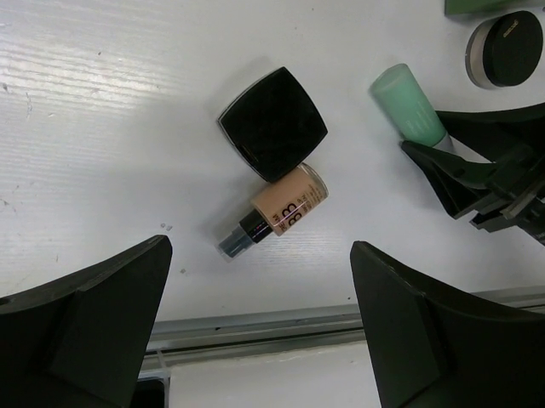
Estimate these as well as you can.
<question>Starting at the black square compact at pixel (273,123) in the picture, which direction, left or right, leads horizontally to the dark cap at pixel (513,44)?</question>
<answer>right</answer>
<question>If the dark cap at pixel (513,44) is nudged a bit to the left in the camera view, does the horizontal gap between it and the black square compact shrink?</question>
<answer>yes</answer>
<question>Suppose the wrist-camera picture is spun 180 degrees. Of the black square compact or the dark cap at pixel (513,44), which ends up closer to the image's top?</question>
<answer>the black square compact</answer>
